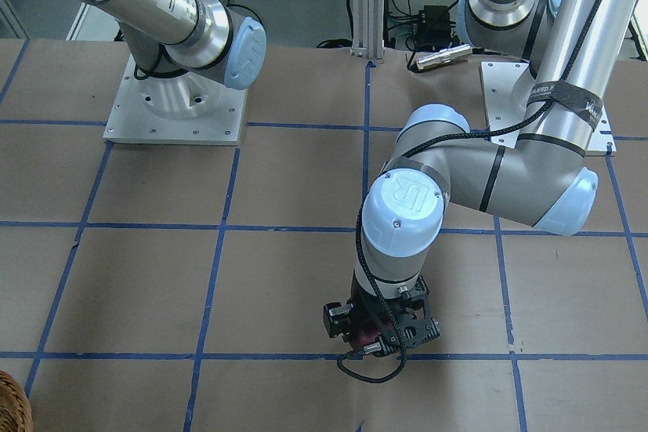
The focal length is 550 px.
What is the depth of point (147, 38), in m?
0.915
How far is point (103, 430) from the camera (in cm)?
77.7
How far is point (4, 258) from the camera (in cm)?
90.9
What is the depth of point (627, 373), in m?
0.860
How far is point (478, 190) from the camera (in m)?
0.574
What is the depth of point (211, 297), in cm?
89.7
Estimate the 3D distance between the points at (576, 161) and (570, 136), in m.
0.027
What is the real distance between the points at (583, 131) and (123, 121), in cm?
88.8
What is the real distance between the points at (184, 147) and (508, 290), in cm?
66.6
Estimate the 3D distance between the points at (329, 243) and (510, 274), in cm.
31.8
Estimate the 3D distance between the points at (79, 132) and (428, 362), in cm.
80.7
